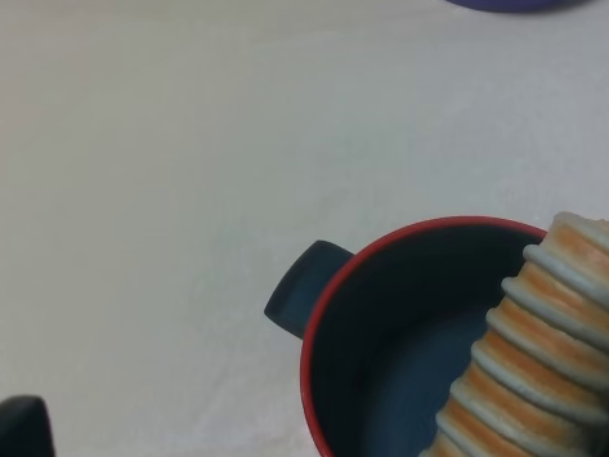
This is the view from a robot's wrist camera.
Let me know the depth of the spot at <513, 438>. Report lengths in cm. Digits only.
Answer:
29.5
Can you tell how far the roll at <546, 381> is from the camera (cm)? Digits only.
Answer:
29.3
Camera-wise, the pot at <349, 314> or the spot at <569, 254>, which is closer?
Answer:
spot at <569, 254>
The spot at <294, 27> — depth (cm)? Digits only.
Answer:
51.6
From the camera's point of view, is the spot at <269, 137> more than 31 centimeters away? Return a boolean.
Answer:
True
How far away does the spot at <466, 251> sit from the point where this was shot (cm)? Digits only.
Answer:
36.0
